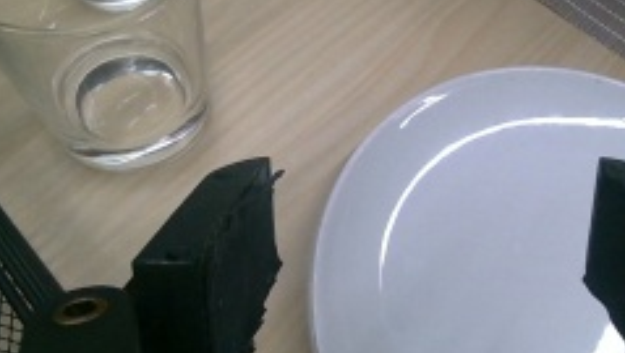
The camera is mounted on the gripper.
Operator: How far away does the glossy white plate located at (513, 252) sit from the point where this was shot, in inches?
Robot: roughly 8.6 inches
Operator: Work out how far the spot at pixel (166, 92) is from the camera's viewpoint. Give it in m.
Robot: roughly 0.206 meters
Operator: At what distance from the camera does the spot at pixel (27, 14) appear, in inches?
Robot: roughly 8.7 inches
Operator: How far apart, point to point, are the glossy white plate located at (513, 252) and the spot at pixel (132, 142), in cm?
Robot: roughly 15.3 centimeters
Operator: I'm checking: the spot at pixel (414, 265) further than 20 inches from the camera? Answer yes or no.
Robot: no
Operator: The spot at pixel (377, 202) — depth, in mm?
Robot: roughly 217 millimeters
